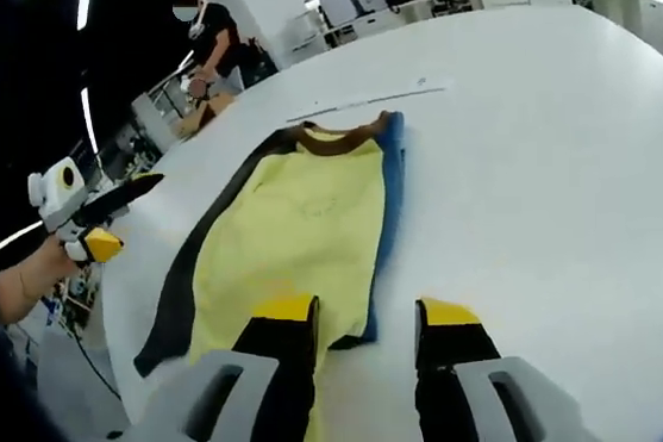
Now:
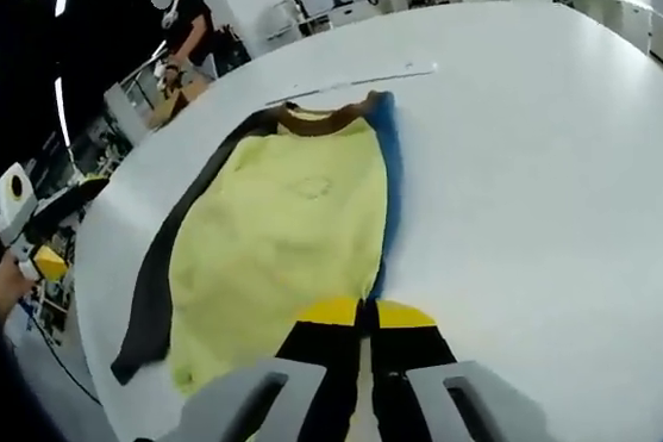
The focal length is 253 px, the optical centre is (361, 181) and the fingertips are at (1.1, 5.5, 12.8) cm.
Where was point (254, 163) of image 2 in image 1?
[274, 180]
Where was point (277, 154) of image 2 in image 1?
[296, 172]
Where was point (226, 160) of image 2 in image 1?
[250, 176]
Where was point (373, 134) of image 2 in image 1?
[381, 155]
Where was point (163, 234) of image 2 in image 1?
[189, 243]
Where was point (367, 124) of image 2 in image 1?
[376, 145]
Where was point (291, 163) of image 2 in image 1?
[307, 184]
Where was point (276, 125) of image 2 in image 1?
[295, 144]
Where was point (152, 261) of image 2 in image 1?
[179, 268]
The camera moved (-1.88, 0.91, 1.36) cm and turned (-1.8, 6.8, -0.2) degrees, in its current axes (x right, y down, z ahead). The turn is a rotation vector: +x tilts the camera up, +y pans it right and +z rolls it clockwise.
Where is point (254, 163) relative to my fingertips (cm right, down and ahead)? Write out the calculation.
In image 1: (274, 180)
Lens distortion: too large to triangulate
Depth by eye ≈ 24.4 cm
Right of the camera ≈ -11.1 cm
Down from the camera ≈ -1.8 cm
From the fingertips = (right, down, depth) - fingertips = (-11.1, -1.8, 24.4) - (1.1, 5.5, 12.8) = (-12.2, -7.3, 11.6) cm
If I closed now, would that point be between the fingertips? no
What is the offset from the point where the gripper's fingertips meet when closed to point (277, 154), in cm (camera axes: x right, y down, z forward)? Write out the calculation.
In image 1: (296, 172)
Lens distortion: small
Corrected for the turn = (296, 172) rotated by (1.8, -6.8, 0.2) degrees = (263, 163)
Parallax in x = 263 - 277 = -14 px
Pixels from centre = 263 - 361 = -98 px
Depth = (focal length * move right - pixels from centre * move ahead) / parallax = (253 * (-1.88) - (-98) * 1.36) / (-14) = (-475.64 - (-133.28)) / (-14) = -342.36 / (-14) = 24.5 cm
Right of the camera ≈ -8.5 cm
Down from the camera ≈ -2.7 cm
From the fingertips = (right, down, depth) - fingertips = (-8.5, -2.7, 24.5) - (1.1, 5.5, 12.8) = (-9.6, -8.2, 11.7) cm
If I closed now, would that point be between the fingertips? no
